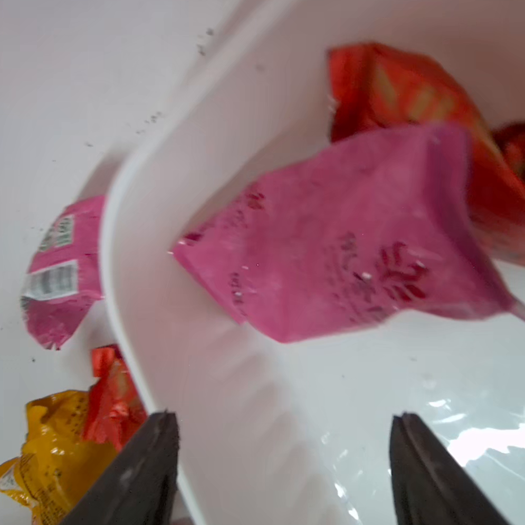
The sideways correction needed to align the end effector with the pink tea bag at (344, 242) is 14 mm right.
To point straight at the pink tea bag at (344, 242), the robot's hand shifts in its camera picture up.
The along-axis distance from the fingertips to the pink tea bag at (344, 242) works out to 30 mm.
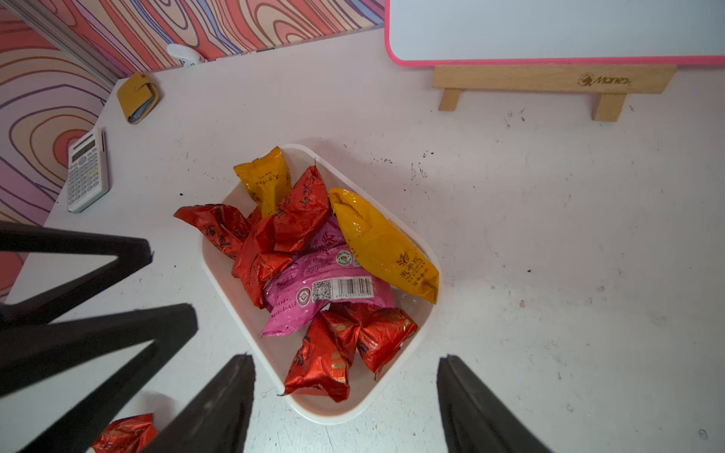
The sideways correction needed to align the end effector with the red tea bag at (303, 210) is 52 mm left.
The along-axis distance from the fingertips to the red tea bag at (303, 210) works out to 179 mm.
